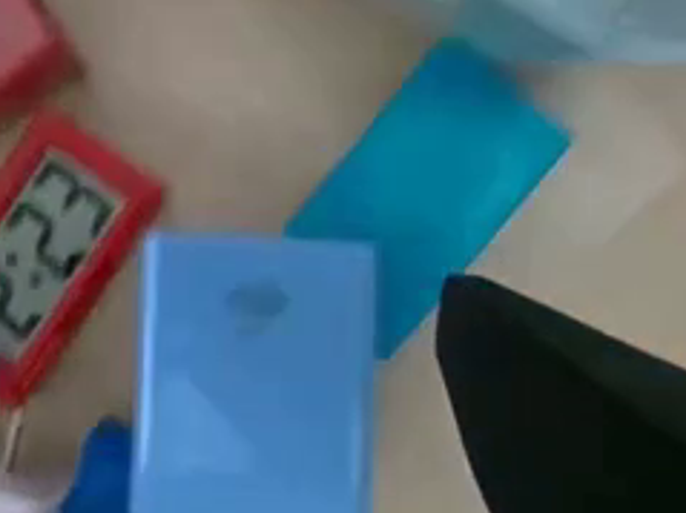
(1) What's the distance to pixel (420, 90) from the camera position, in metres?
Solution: 0.20 m
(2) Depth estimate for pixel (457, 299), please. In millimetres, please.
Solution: 109 mm
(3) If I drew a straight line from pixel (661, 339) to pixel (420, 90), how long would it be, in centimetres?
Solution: 8 cm
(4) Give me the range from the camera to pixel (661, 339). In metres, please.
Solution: 0.23 m
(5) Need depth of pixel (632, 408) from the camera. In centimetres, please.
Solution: 8 cm
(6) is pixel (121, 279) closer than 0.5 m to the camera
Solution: yes
